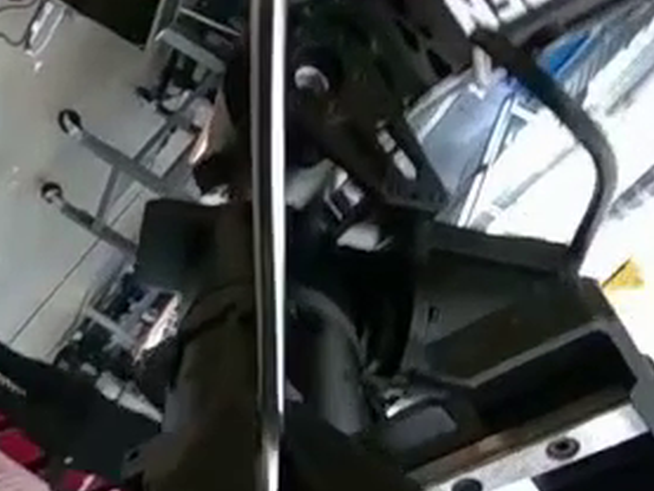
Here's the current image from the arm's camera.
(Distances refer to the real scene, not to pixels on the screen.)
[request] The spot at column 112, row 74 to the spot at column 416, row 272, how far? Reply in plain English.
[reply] The segment joining the spot at column 112, row 74 and the spot at column 416, row 272 has a length of 4000 millimetres.
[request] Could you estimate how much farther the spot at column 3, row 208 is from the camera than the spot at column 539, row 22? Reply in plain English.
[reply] From the viewpoint, the spot at column 3, row 208 is farther than the spot at column 539, row 22 by approximately 3248 millimetres.
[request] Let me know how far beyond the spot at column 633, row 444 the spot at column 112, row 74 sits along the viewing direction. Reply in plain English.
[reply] The additional distance from the camera to the spot at column 112, row 74, beyond the spot at column 633, row 444, is 3793 millimetres.
